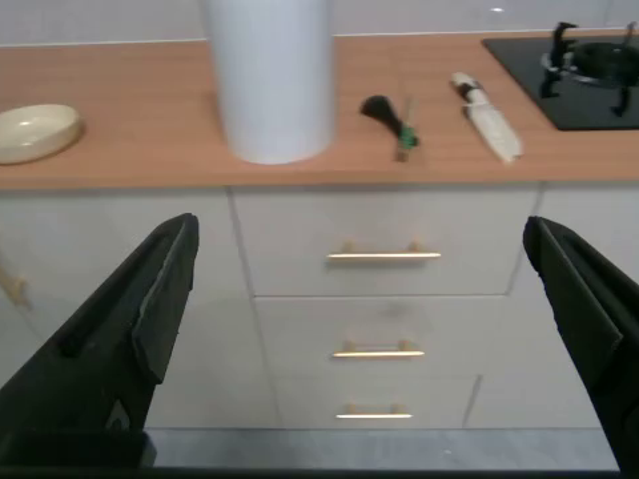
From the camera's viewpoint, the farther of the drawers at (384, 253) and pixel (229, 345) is pixel (229, 345).
